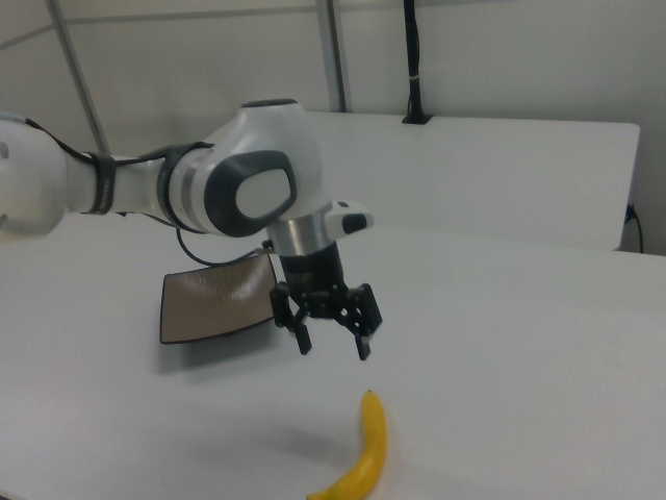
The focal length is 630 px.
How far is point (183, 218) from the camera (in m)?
0.699
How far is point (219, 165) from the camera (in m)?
0.651
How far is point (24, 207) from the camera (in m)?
0.507
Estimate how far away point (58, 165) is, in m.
0.533
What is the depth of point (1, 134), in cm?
50.1
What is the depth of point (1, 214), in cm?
49.6
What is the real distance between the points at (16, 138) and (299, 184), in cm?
30.4
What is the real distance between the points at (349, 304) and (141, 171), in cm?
30.7
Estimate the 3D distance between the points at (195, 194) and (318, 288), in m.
0.202
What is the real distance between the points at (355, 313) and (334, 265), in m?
0.077
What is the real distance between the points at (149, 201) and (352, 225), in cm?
23.9
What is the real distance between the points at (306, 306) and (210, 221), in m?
0.208
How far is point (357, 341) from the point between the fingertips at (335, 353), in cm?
5.6
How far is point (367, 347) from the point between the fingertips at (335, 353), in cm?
5.9
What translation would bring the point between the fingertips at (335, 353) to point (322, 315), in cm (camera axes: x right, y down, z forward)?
-1.8, -5.6, -3.6
